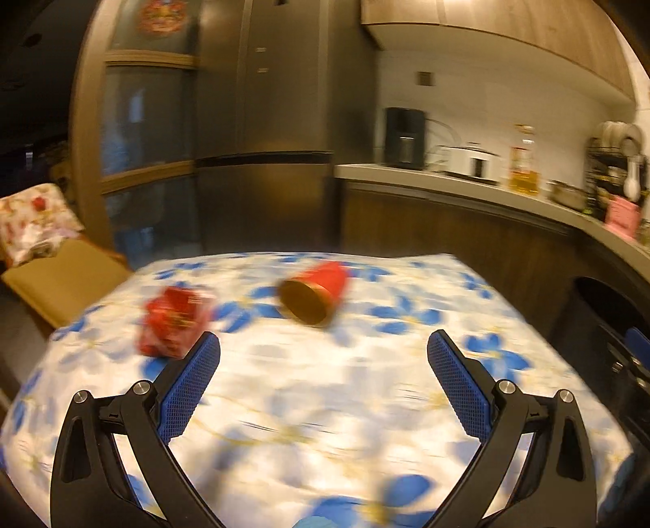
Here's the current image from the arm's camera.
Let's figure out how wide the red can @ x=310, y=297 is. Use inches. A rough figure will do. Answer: That'd be about 3 inches.
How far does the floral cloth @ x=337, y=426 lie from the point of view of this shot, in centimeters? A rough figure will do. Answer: 17 centimeters, roughly.
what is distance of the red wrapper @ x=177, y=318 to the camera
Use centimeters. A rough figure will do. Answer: 20 centimeters or so.
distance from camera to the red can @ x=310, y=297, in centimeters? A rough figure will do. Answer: I'd say 29 centimeters.
